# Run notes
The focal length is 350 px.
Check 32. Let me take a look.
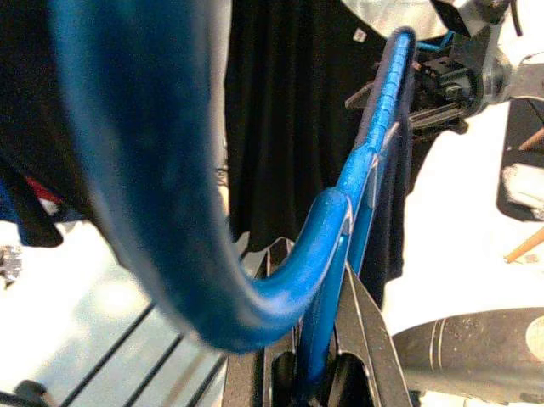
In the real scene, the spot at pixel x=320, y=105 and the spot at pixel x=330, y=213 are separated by 462 mm, point to point.
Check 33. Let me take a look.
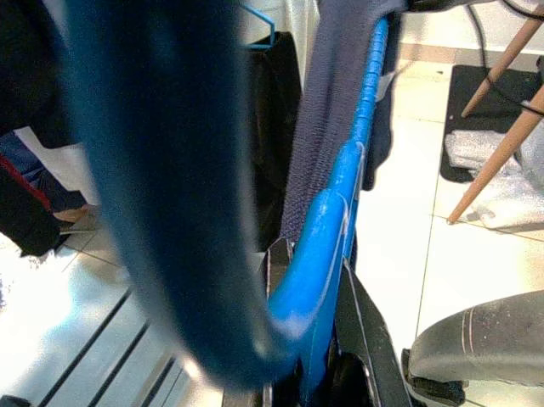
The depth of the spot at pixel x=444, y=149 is 1249 mm.
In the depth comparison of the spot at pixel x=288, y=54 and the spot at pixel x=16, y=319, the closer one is the spot at pixel x=288, y=54.
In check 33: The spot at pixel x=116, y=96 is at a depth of 63 mm.
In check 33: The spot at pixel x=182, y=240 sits 65 mm from the camera.
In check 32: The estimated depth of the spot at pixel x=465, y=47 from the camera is 299 mm.
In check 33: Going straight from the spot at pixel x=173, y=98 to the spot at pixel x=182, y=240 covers 26 mm.
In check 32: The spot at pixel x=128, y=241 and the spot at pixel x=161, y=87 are 22 mm apart.
